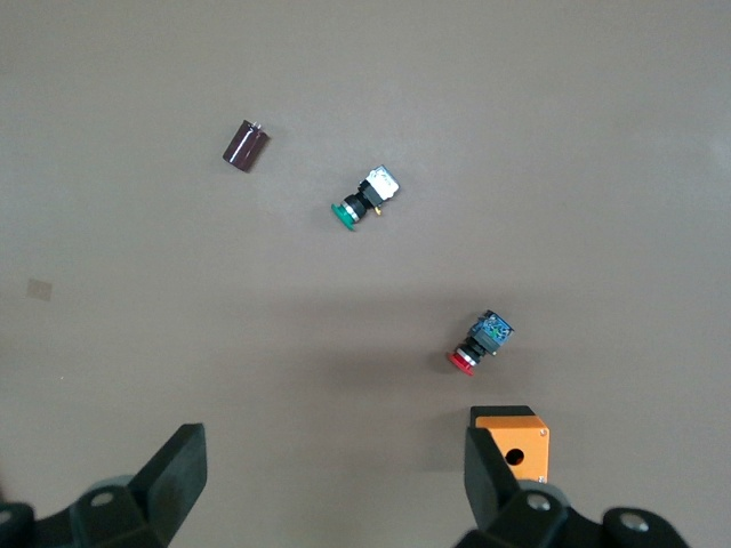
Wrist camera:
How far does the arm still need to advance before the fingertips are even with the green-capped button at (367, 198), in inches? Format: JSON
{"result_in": 14.1}
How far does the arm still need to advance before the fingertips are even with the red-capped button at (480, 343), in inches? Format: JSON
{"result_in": 14.1}
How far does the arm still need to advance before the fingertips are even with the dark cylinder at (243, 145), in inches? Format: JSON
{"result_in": 14.3}
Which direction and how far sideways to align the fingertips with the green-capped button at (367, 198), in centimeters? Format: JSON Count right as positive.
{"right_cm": 1.3}
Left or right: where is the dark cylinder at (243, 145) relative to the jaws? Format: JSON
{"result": "left"}
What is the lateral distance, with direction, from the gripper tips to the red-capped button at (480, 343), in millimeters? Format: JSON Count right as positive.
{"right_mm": 148}
